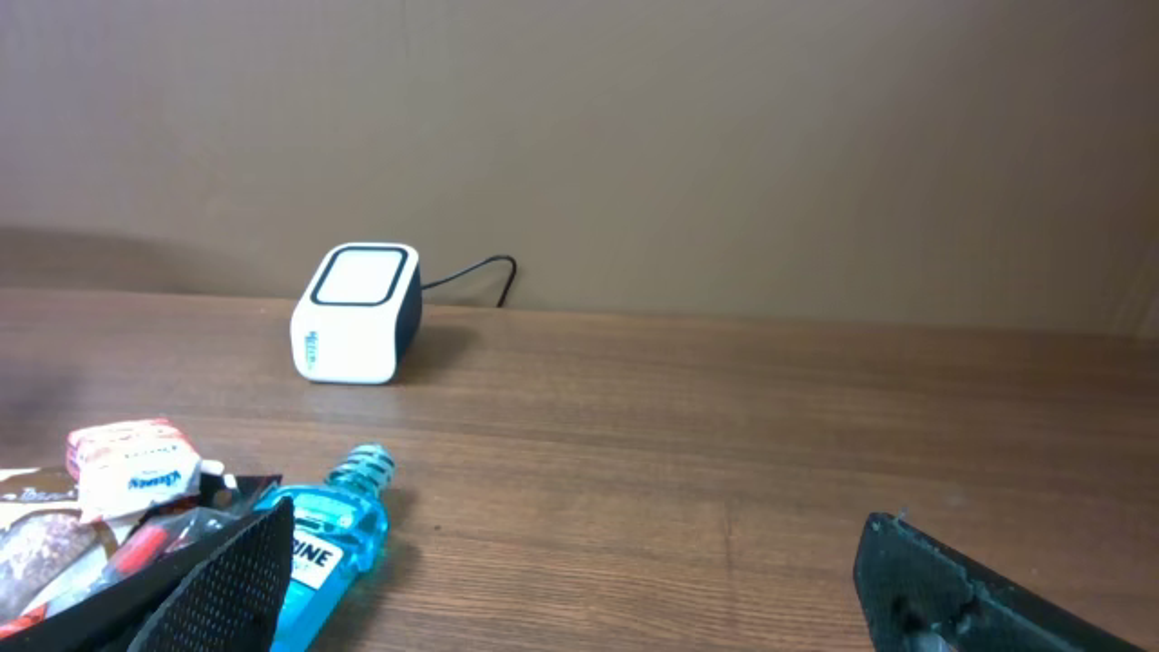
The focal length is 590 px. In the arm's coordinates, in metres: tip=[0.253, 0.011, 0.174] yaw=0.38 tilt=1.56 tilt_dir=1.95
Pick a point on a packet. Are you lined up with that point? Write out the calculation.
Packet: at (134, 460)
Going straight down, the gripper lands: below the image
Error right in the image ≈ -0.242 m
Error up in the image ≈ 0.187 m
Image right, in the arm's axes = (cos(yaw), sin(yaw)) = (cos(0.38), sin(0.38)) = (0.929, 0.371)
Image up, in the arm's axes = (-sin(yaw), cos(yaw)) = (-0.371, 0.929)
Move = error right × image right + error up × image up = -0.242 × (0.929, 0.371) + 0.187 × (-0.371, 0.929) = (-0.294, 0.084) m
Target = tip + move = (0.253, 0.011) + (-0.294, 0.084) = (-0.041, 0.095) m
Length of the move = √((-0.294)² + 0.084²) = 0.306 m
Lined up (within 0.02 m)? 0.306 ≥ 0.02, so no
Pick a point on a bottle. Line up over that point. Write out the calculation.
Bottle: at (339, 513)
Going straight down, the gripper lands: below the image
Error right in the image ≈ -0.121 m
Error up in the image ≈ 0.161 m
Image right, in the arm's axes = (cos(yaw), sin(yaw)) = (cos(0.38), sin(0.38)) = (0.929, 0.371)
Image up, in the arm's axes = (-sin(yaw), cos(yaw)) = (-0.371, 0.929)
Move = error right × image right + error up × image up = -0.121 × (0.929, 0.371) + 0.161 × (-0.371, 0.929) = (-0.172, 0.105) m
Target = tip + move = (0.253, 0.011) + (-0.172, 0.105) = (0.081, 0.116) m
Length of the move = √((-0.172)² + 0.105²) = 0.202 m
Lined up before moving (within 0.02 m)? 0.202 ≥ 0.02, so no
